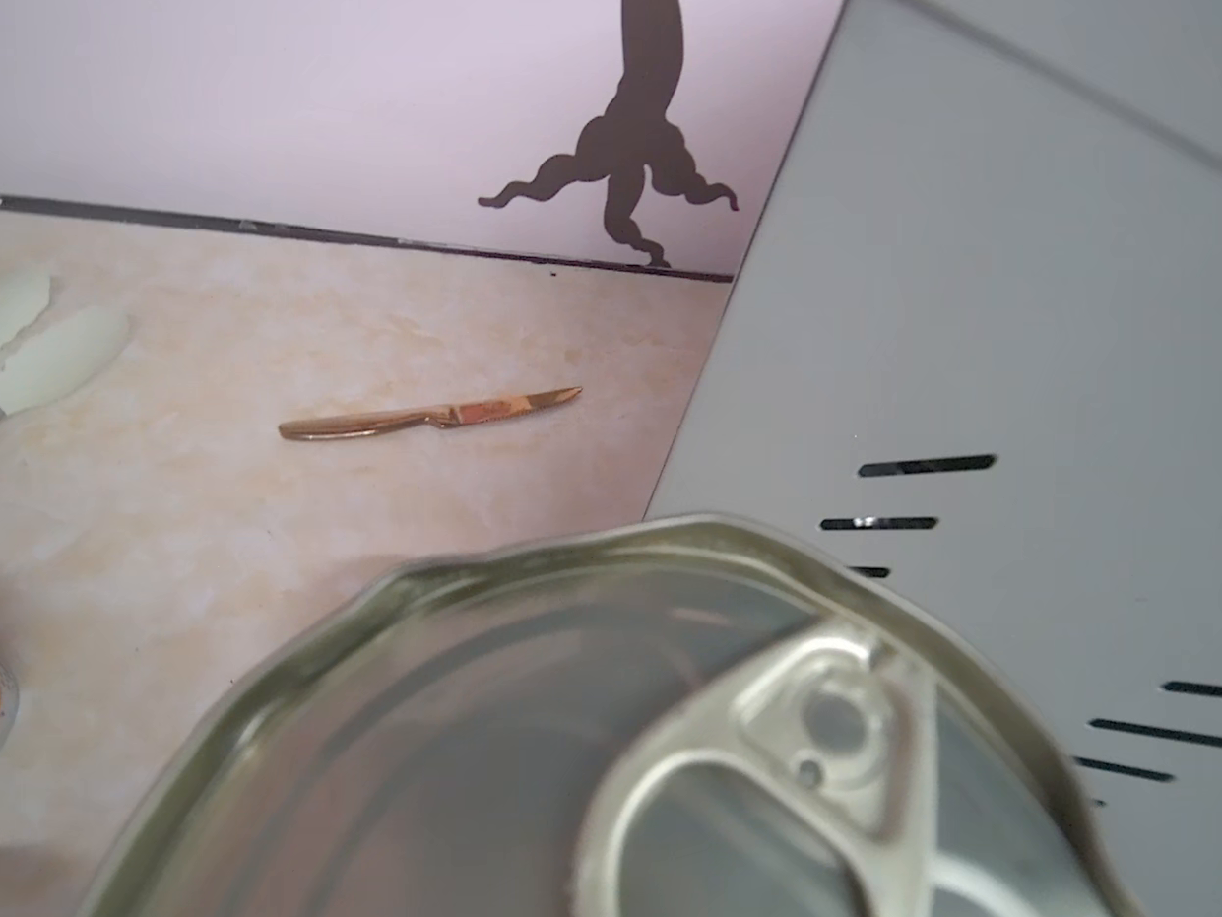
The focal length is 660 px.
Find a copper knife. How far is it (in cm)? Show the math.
Location: (491, 409)
Opposite edges: (280, 434), (569, 401)
Size in pixels = √((569 − 280)² + (434 − 401)²) = 291 px
Real size ≈ 20.2 cm
Depth = focal length × real size / size in pixels = 660 × 20.2 / 291 = 45.8 cm
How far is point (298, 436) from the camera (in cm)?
43.5
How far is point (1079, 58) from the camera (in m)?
0.095
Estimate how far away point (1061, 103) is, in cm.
9.9
